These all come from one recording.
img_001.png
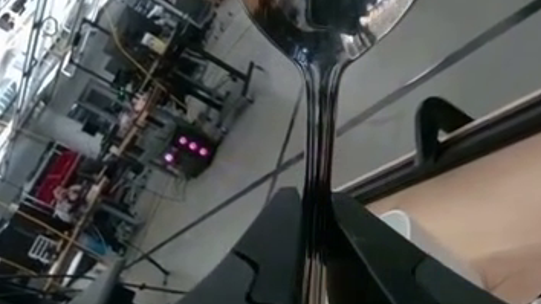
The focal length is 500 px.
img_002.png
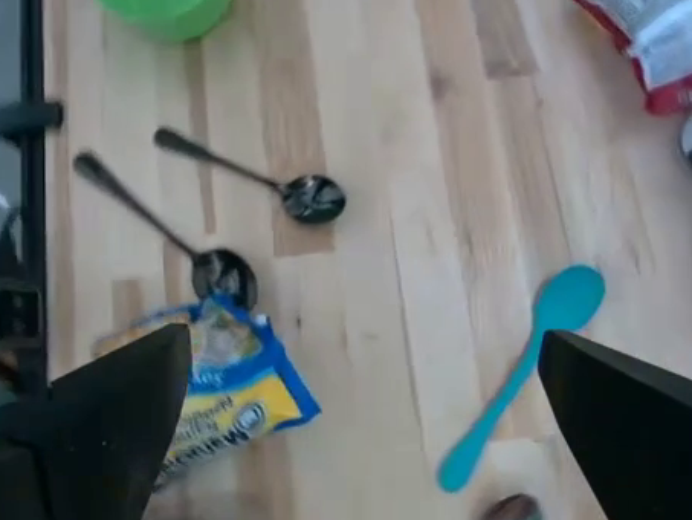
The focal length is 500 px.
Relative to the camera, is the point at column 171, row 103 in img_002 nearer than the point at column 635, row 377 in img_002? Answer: No.
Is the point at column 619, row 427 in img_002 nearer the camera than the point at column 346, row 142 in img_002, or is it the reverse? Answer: Going with the point at column 619, row 427 in img_002.
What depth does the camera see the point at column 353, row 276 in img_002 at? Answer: Close to 0.37 m.
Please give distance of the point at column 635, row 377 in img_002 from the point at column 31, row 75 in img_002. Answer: Looks like 0.50 m.
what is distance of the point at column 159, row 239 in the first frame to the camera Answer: Roughly 5.04 m from the viewpoint.
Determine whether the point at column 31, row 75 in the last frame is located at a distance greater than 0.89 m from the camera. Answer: No.
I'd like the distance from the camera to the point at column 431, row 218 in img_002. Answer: The camera is 0.37 m from the point at column 431, row 218 in img_002.
